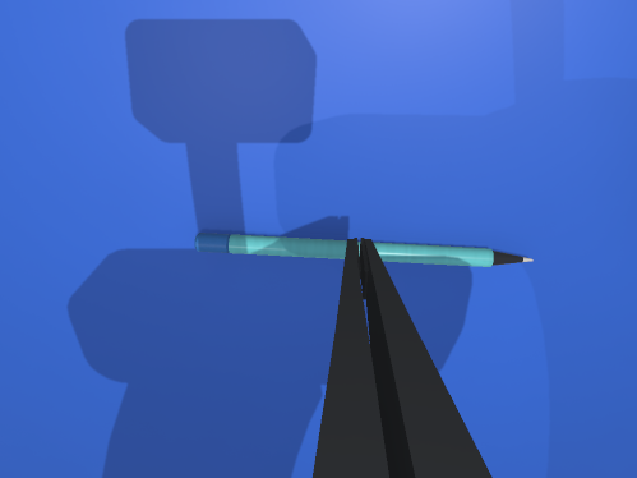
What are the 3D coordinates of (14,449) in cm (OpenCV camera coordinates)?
(-18.1, 12.5, 26.2)

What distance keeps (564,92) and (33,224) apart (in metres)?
0.217

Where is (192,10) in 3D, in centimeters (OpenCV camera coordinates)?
(-4.2, -7.6, 13.3)

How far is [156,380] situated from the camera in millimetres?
226

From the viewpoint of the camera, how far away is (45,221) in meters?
0.178

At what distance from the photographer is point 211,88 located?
146 mm

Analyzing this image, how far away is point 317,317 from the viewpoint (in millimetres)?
198

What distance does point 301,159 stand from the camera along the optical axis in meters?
0.157

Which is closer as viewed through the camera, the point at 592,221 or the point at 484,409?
the point at 592,221

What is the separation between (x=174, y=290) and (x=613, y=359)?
21.9 cm

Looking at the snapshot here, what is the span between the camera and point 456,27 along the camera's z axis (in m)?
0.130

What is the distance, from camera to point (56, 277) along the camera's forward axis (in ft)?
0.634

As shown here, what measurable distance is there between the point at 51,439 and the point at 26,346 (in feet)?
0.243

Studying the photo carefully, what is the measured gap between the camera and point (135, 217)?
17.5cm

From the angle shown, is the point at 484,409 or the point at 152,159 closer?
the point at 152,159

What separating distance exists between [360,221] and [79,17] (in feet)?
0.402
